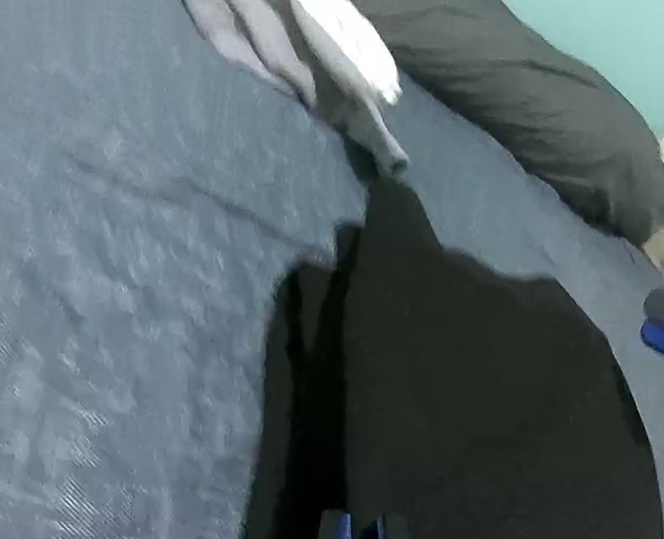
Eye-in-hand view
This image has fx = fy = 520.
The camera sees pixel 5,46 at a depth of 26 centimeters.
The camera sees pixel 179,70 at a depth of 36 centimeters.
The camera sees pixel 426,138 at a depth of 67 centimeters.
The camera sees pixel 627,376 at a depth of 61 centimeters.
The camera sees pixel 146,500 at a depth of 15 centimeters.
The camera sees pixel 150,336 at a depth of 20 centimeters.
